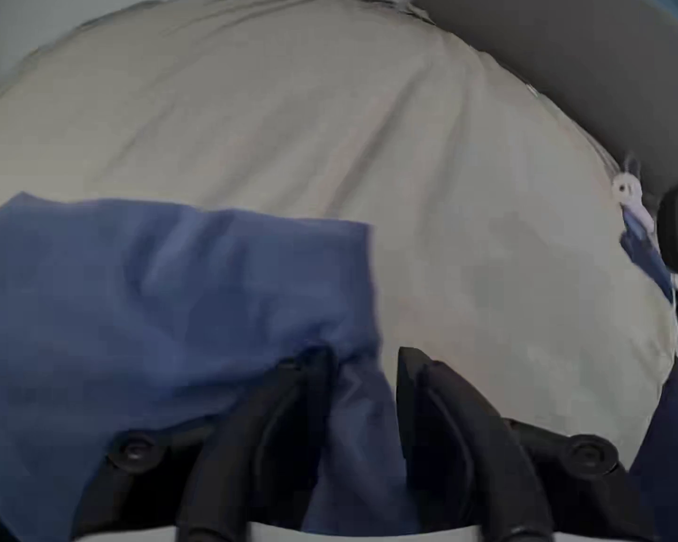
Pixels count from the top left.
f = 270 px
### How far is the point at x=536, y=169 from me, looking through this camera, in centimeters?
~23.9 cm.

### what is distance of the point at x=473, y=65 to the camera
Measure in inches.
~15.5 in.

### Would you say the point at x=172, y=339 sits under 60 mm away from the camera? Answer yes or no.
No.

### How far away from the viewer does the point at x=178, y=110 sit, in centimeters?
~20.0 cm.

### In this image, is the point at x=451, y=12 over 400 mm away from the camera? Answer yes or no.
Yes.

